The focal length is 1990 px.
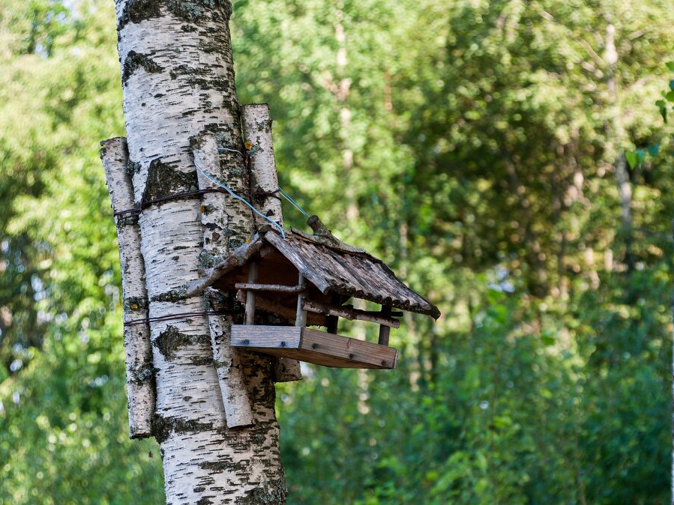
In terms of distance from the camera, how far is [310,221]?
534 centimetres

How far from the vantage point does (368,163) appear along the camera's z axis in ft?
115

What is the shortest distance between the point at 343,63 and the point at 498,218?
10.4 metres

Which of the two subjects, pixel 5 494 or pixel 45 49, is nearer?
pixel 5 494

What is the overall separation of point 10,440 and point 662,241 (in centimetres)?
1885

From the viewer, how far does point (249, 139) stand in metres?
5.20

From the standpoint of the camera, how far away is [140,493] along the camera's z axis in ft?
50.0

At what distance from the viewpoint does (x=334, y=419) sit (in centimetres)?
1533

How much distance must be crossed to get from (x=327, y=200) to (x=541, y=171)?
950 centimetres

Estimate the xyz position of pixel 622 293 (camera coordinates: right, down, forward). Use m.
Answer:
(3.72, 0.53, 25.97)

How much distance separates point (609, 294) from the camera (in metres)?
23.4

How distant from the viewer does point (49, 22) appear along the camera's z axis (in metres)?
41.7

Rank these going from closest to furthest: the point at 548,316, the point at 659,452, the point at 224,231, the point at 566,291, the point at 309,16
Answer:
the point at 224,231
the point at 659,452
the point at 548,316
the point at 309,16
the point at 566,291

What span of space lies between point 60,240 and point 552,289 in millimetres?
11577

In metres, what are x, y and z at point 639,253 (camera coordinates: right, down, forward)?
(5.63, 0.02, 37.11)

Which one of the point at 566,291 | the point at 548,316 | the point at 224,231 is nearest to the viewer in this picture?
the point at 224,231

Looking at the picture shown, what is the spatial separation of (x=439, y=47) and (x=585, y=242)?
18.4ft

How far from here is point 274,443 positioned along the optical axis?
489 cm

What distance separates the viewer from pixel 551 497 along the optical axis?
13724 millimetres

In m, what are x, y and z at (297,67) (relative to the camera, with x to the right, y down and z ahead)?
(-0.70, -3.24, 34.92)

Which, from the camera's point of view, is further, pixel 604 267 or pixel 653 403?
pixel 604 267

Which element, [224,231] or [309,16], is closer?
[224,231]

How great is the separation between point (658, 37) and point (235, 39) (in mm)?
7566
